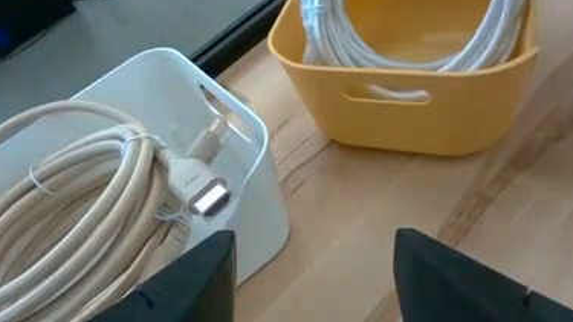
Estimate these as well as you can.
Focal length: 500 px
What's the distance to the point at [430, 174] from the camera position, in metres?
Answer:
It's about 0.300 m away.
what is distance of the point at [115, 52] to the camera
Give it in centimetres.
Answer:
About 215.2 cm.
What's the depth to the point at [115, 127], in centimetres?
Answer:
26.9 cm, roughly.
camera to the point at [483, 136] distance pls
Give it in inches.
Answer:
It's 11.1 in away.
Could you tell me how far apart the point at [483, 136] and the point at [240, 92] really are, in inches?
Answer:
Around 7.5 in.
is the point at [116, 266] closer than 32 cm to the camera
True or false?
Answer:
True.
